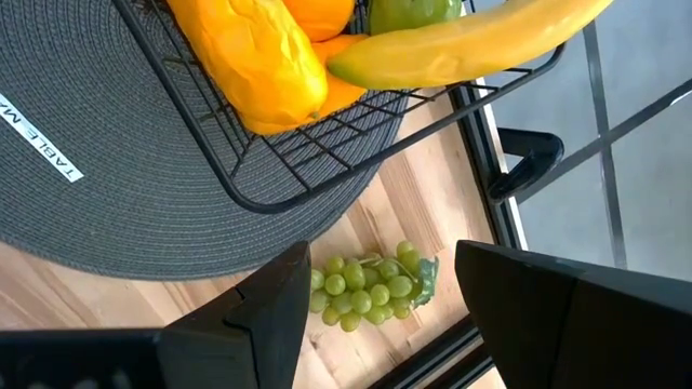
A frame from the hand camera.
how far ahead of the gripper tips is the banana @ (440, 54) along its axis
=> The banana @ (440, 54) is 12.7 centimetres ahead.
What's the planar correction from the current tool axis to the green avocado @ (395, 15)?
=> It's 1.8 centimetres right and 8.7 centimetres up.
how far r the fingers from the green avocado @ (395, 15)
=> I'd put it at 19.0 centimetres.
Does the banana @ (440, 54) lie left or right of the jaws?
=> The answer is right.
